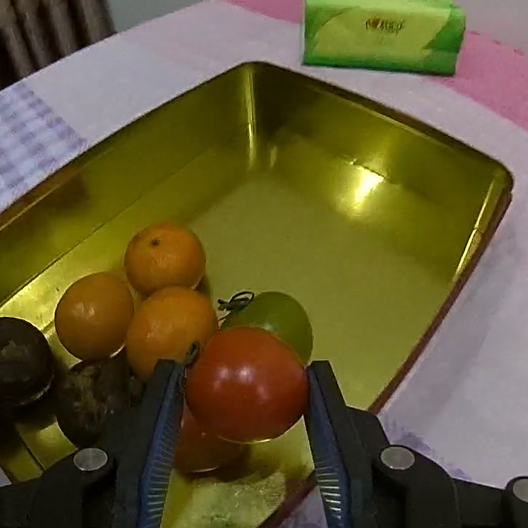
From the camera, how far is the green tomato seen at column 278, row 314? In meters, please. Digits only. 0.165
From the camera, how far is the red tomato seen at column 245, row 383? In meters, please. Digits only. 0.102
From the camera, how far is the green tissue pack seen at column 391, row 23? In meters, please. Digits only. 0.303
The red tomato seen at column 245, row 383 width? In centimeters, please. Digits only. 2.9
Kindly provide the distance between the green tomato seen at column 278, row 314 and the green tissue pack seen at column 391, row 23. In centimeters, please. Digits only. 26.7
